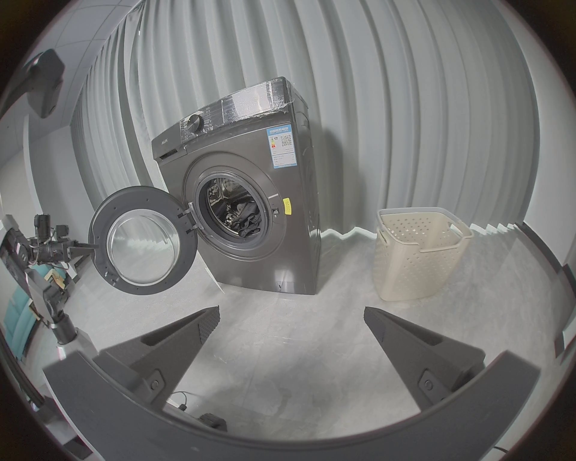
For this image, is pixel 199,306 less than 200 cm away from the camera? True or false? True
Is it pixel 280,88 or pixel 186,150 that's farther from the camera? Pixel 186,150
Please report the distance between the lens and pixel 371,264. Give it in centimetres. 82.8 cm
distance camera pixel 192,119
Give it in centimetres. 37.6 cm
